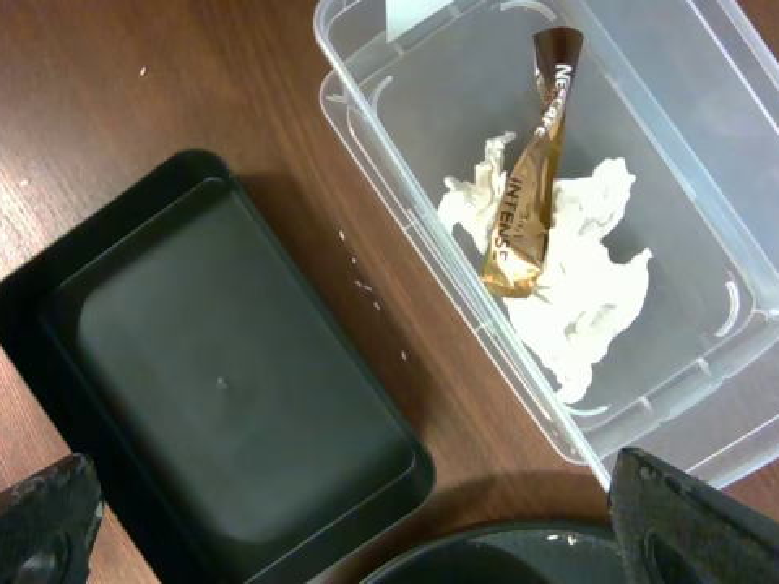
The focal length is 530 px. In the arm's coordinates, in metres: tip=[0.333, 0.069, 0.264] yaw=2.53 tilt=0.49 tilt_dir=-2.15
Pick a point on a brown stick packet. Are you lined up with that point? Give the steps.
Brown stick packet: pixel (515, 257)
Where the gripper would land: (365, 355)
Offset right in the picture ≈ 0.094 m
Offset up in the picture ≈ 0.066 m
Picture right, in the arm's axes = (cos(yaw), sin(yaw)) = (cos(2.53), sin(2.53)) = (-0.819, 0.574)
Picture up, in the arm's axes = (-sin(yaw), cos(yaw)) = (-0.574, -0.819)
Move = offset right × picture right + offset up × picture up = 0.094 × (-0.819, 0.574) + 0.066 × (-0.574, -0.819) = (-0.115, 0.000) m
New position = tip + move = (0.333, 0.069) + (-0.115, 0.000) = (0.218, 0.069) m
Length of the move = √((-0.115)² + 0.000²) = 0.115 m
Lined up (within 0.02 m)? 0.115 ≥ 0.02, so no
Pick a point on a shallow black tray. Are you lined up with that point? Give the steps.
Shallow black tray: pixel (202, 382)
Where the gripper would land: (365, 355)
Offset right in the picture ≈ -0.115 m
Offset up in the picture ≈ -0.019 m
Picture right, in the arm's axes = (cos(yaw), sin(yaw)) = (cos(2.53), sin(2.53)) = (-0.819, 0.574)
Picture up, in the arm's axes = (-sin(yaw), cos(yaw)) = (-0.574, -0.819)
Move = offset right × picture right + offset up × picture up = -0.115 × (-0.819, 0.574) + (-0.019) × (-0.574, -0.819) = (0.105, -0.050) m
New position = tip + move = (0.333, 0.069) + (0.105, -0.050) = (0.438, 0.019) m
Length of the move = √(0.105² + (-0.050)²) = 0.116 m
Lined up (within 0.02 m)? 0.116 ≥ 0.02, so no
